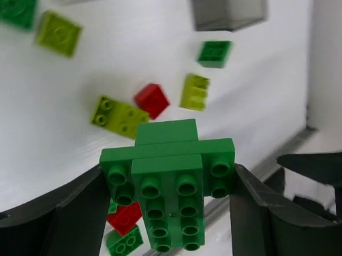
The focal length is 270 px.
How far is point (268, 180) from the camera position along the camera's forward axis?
592 mm

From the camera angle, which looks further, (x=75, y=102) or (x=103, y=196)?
(x=75, y=102)

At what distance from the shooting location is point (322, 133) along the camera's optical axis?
2.348ft

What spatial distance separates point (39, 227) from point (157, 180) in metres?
0.054

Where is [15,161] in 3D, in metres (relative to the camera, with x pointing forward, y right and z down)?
(0.259, -0.151, 0.033)

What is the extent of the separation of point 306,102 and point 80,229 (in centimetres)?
69.4

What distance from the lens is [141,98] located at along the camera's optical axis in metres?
0.316

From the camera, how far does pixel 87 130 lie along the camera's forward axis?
0.991ft

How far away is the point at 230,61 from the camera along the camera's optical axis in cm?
44.3

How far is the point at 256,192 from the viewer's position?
0.321 ft

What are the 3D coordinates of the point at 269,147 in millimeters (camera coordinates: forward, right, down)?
(592, 220, 43)

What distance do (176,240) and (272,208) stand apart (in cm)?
8.4

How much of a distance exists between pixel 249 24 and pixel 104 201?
1.036 feet

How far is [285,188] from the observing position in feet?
2.209

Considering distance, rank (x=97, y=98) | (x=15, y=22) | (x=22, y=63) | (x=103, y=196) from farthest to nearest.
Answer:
1. (x=97, y=98)
2. (x=22, y=63)
3. (x=15, y=22)
4. (x=103, y=196)

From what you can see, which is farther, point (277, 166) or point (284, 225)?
point (277, 166)

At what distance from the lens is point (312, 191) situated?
2.635 feet
